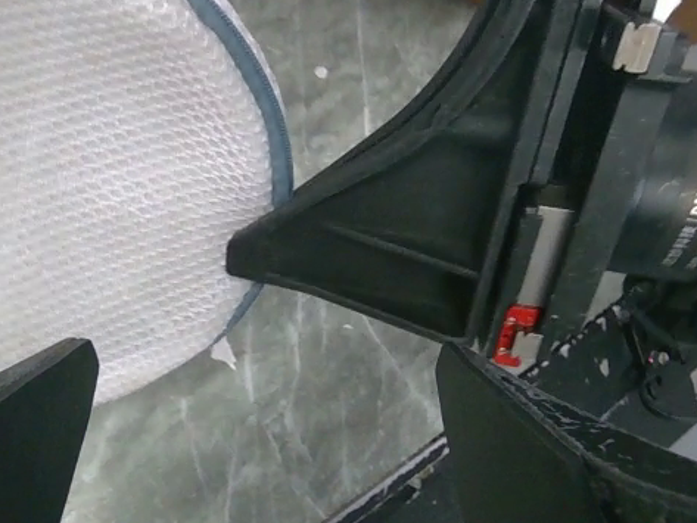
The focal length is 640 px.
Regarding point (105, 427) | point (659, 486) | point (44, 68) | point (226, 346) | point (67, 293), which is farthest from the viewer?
point (226, 346)

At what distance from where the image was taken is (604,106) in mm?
151

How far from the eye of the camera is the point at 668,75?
0.449 feet

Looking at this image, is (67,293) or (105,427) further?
(105,427)

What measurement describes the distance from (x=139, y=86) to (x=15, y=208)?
50mm

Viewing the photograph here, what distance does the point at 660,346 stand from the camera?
19.05 inches

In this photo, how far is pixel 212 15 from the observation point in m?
0.167

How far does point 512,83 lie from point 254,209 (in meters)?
0.083

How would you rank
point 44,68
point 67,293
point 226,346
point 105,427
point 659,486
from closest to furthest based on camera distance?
point 659,486
point 44,68
point 67,293
point 105,427
point 226,346

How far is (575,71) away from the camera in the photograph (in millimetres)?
149

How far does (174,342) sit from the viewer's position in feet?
0.688

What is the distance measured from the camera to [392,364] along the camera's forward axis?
0.373 m

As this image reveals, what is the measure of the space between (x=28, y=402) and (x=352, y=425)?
266mm

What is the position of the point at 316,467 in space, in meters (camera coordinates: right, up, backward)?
(-0.018, -0.113, -0.345)

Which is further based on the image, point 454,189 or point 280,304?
point 280,304

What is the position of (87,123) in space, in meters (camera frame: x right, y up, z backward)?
(-0.073, 0.038, -0.171)

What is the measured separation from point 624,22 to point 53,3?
13.0 cm

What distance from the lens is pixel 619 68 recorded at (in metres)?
0.142

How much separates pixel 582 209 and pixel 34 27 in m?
0.142

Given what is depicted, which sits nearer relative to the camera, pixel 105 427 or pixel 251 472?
pixel 105 427

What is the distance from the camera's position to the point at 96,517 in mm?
284

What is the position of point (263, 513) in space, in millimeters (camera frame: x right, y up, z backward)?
(-45, -133, -328)
